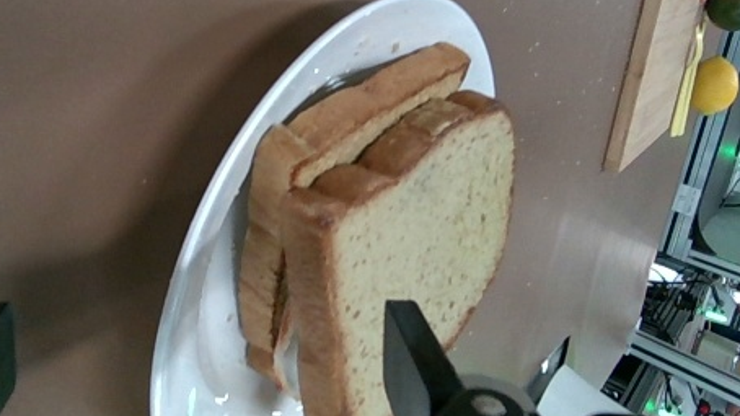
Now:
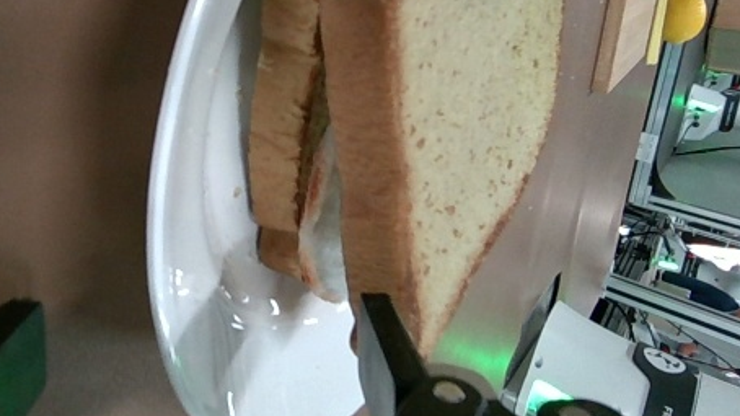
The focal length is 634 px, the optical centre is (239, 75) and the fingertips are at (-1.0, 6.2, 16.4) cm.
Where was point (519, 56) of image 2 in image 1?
[461, 221]
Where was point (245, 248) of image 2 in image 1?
[235, 357]
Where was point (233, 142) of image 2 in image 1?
[228, 283]
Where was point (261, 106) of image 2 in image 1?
[248, 265]
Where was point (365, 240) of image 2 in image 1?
[313, 380]
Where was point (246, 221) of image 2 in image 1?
[237, 336]
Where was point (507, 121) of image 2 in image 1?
[448, 273]
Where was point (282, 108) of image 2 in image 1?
[262, 270]
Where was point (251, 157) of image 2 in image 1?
[241, 295]
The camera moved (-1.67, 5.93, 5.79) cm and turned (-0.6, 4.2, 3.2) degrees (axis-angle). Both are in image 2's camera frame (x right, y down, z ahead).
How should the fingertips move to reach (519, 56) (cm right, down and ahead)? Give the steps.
Same point in image 1: (461, 221)
Lens distortion: small
Corrected for the turn = (461, 221) rotated by (0.6, -4.2, -3.2) degrees = (417, 200)
Shift in y = 200 - 56 = 144 px
Pixels from centre = 200 - 75 = 125 px
Depth = (focal length * move down - pixels from centre * move ahead) / shift = (634 * 5.93 - 125 * 5.79) / 144 = (3759.62 - 723.75) / 144 = 3035.87 / 144 = 21.1 cm
Right of the camera = (x - centre x) * depth / focal length = (519 - 239) * 21.1 / 634 = 9.3 cm
Down from the camera = (y - centre y) * depth / focal length = (56 - 75) * 21.1 / 634 = -0.6 cm
From the fingertips = (right, down, depth) - fingertips = (9.3, -0.6, 21.1) - (-1.0, 6.2, 16.4) = (10.3, -6.8, 4.7) cm
Between the fingers? no
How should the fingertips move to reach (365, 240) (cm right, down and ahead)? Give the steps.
Same point in image 1: (313, 380)
Lens distortion: small
Corrected for the turn = (313, 380) rotated by (0.6, -4.2, -3.2) degrees = (282, 367)
Shift in y = 367 - 240 = 127 px
Pixels from centre = 367 - 75 = 292 px
Depth = (focal length * move down - pixels from centre * move ahead) / shift = (634 * 5.93 - 292 * 5.79) / 127 = (3759.62 - 1690.68) / 127 = 2068.94 / 127 = 16.3 cm
Right of the camera = (x - centre x) * depth / focal length = (365 - 239) * 16.3 / 634 = 3.2 cm
Down from the camera = (y - centre y) * depth / focal length = (240 - 75) * 16.3 / 634 = 4.2 cm
From the fingertips = (right, down, depth) - fingertips = (3.2, 4.2, 16.3) - (-1.0, 6.2, 16.4) = (4.2, -2.0, -0.1) cm
Between the fingers? no
